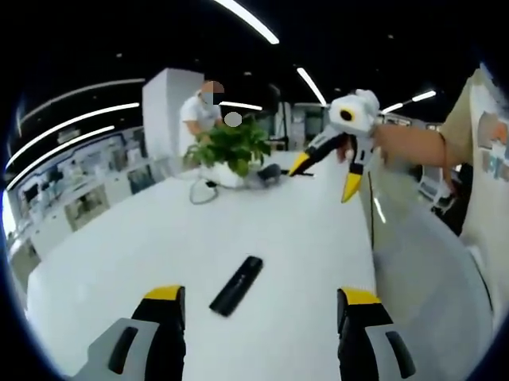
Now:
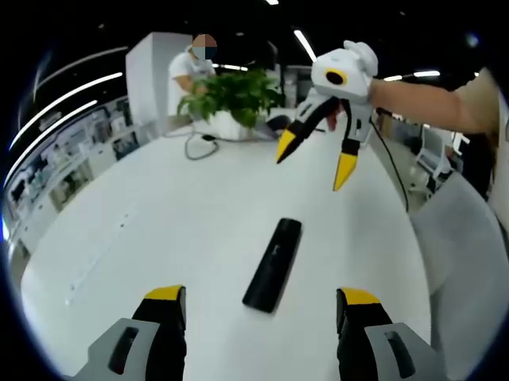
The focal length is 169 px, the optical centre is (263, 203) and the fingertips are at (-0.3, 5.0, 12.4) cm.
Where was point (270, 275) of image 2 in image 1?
[235, 292]
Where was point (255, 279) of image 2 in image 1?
[223, 294]
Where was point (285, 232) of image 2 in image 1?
[252, 267]
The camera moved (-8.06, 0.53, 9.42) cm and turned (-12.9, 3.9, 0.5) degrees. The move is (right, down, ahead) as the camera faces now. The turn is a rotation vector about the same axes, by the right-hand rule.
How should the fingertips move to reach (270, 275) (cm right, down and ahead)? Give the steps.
In image 1: (235, 292)
Lens distortion: too large to triangulate
Estimated depth: about 20.1 cm
Right of the camera: about 0.9 cm
Down from the camera: about 9.0 cm
From the fingertips = (right, down, depth) - fingertips = (0.9, 9.0, 20.1) - (-0.3, 5.0, 12.4) = (1.2, 4.0, 7.7) cm
Would closing now pinch that exact spot? no
